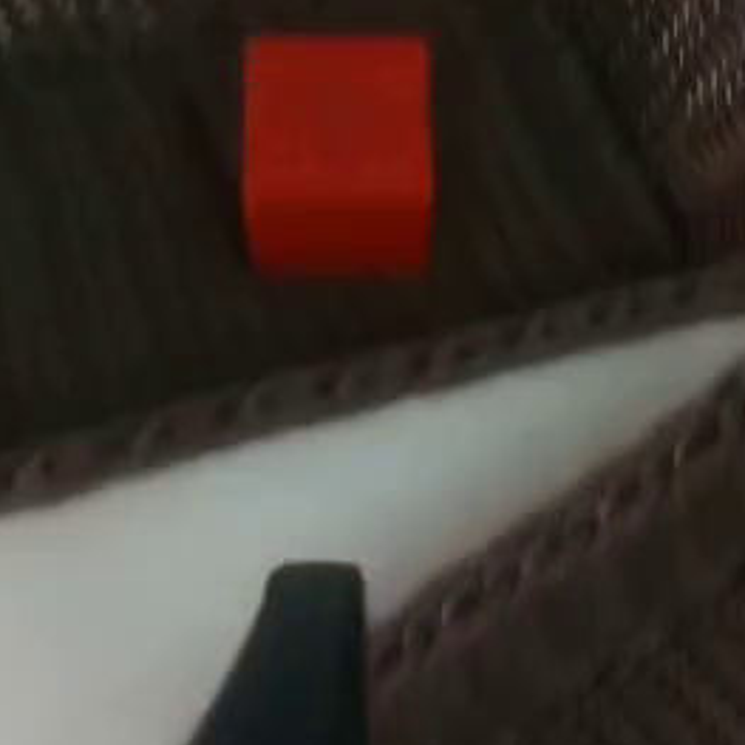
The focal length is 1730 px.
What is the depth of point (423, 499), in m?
0.478
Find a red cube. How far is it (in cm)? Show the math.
Pixel: (338, 151)
Endpoints: (338, 35), (338, 276)
Size in pixels = 276 - 35 = 241 px
Physical size: about 6.8 cm
Distance from the camera = focal length * physical size / size in pixels = 1730 * 6.8 / 241 = 48.8 cm
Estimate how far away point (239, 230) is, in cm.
50.3
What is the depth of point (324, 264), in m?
0.485
